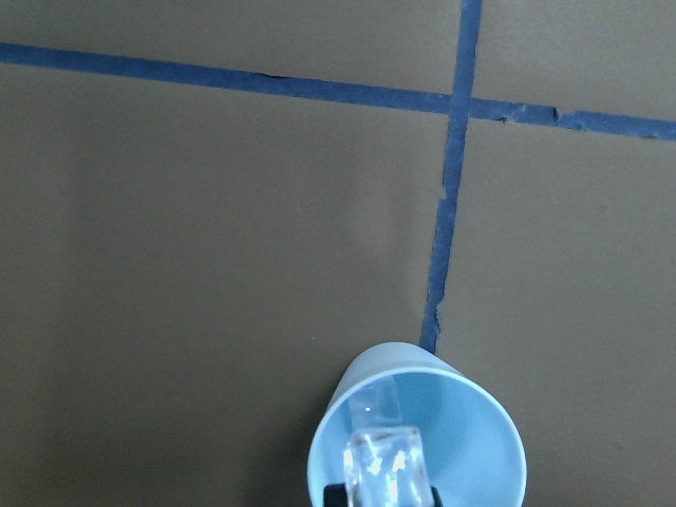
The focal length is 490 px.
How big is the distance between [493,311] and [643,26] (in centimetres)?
16.0

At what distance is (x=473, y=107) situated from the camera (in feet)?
0.80

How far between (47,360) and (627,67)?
13.08 inches

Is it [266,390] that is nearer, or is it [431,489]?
[431,489]

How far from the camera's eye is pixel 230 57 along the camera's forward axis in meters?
0.24

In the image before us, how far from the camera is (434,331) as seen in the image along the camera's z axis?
25.2 cm

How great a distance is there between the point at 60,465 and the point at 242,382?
107 mm

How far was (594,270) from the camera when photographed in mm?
249

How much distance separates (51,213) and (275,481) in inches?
7.11

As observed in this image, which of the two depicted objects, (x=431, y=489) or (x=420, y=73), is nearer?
(x=431, y=489)

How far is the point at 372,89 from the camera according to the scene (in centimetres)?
24.5

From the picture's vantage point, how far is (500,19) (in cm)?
24.3

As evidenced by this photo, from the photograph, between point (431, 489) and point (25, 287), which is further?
point (25, 287)

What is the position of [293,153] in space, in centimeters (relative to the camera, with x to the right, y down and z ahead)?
(-2.3, -5.0, 24.7)

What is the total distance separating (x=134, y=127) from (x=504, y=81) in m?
0.19

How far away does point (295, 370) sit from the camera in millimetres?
253

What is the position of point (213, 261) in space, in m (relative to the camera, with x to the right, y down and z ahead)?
(-0.064, 0.005, 0.251)

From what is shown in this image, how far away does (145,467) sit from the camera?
0.26 metres

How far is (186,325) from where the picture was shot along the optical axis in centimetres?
25.2

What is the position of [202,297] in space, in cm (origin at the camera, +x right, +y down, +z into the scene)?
(-7.1, 2.3, 25.2)

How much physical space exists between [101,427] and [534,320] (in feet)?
0.76
